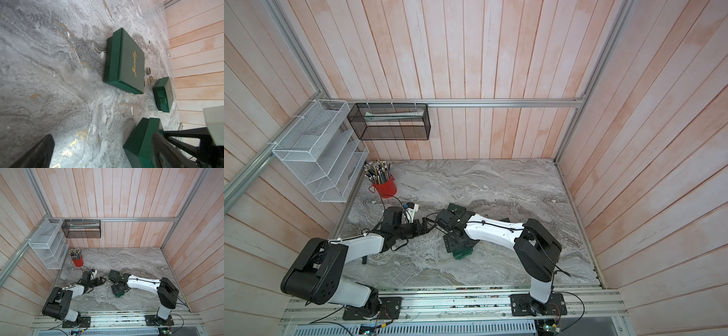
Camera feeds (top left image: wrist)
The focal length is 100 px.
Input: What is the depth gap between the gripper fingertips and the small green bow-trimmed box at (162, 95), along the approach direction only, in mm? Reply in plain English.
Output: About 184 millimeters along the axis.
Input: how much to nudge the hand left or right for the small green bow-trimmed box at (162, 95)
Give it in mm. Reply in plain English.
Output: My estimate is 179 millimeters to the right.
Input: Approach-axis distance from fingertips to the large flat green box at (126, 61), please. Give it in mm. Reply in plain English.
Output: Approximately 87 millimeters.
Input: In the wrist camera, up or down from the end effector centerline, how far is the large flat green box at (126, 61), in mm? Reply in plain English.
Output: Should be 45 millimeters up.
